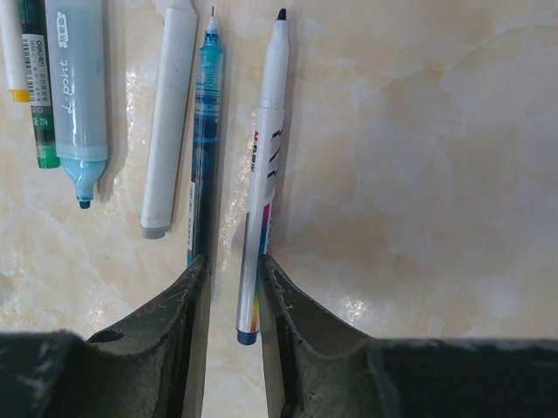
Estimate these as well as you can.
depth to the spot at (99, 264) ... 0.19 meters
depth at the spot at (319, 228) ... 0.15 meters
depth at the spot at (447, 249) ... 0.14 meters
estimated depth of the spot at (180, 50) ... 0.14 meters
